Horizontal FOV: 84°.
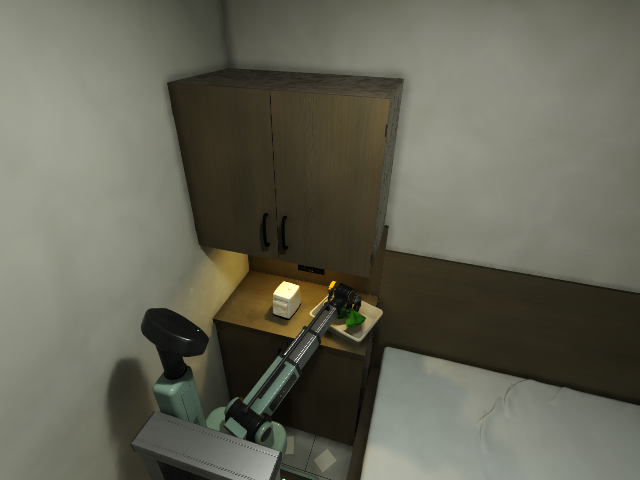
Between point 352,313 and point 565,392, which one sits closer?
point 352,313

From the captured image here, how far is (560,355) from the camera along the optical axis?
197.6 cm

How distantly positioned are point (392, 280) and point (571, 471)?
1.211 metres

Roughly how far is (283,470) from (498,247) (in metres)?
1.621

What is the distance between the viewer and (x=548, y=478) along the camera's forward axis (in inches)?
64.85

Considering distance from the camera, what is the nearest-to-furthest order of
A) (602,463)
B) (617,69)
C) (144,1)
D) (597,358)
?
(144,1) < (617,69) < (602,463) < (597,358)

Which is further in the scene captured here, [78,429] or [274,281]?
[274,281]

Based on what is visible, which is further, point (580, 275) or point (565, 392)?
point (565, 392)

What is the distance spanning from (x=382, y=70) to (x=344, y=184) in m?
0.580

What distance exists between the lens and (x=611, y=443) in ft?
5.874

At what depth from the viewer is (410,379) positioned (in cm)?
208.5

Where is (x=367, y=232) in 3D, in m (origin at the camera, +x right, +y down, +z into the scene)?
(0.187, -0.030, 1.402)

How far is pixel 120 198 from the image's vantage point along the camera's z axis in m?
1.205

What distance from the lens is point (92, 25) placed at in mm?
1006

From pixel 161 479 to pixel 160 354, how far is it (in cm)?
42.7

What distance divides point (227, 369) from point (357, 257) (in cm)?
125.3

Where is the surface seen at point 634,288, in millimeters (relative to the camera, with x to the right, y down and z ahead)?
(1493, 230, 1686)

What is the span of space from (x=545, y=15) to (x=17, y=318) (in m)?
1.934

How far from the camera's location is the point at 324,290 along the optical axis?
2172mm

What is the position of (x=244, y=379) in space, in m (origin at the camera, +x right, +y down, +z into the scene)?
(-0.467, 0.862, 2.196)

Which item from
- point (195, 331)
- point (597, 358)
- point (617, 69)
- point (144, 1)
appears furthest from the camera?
point (597, 358)

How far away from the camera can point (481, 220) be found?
173.0 cm

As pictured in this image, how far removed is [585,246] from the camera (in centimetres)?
165.2
